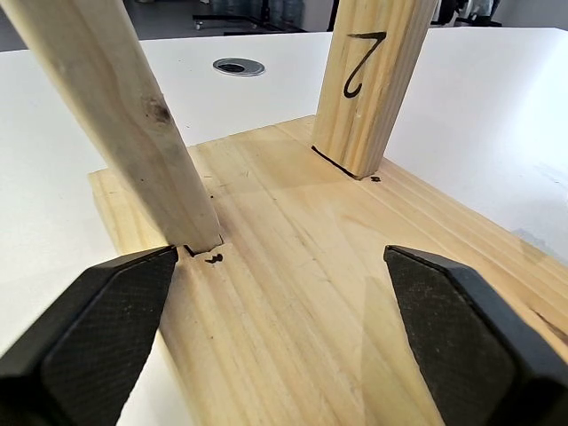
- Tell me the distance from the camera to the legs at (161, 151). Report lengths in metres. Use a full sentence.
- The legs at (161, 151) appear at a camera distance of 0.080 m.
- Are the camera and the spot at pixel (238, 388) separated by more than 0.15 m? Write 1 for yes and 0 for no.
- 0
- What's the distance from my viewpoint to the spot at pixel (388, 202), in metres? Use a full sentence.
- The spot at pixel (388, 202) sits 0.144 m from the camera.
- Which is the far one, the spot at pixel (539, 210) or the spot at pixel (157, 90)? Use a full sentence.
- For the spot at pixel (539, 210) versus the spot at pixel (157, 90), the deeper object is the spot at pixel (539, 210).
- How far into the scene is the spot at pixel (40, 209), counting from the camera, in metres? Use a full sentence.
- The spot at pixel (40, 209) is at a depth of 0.144 m.
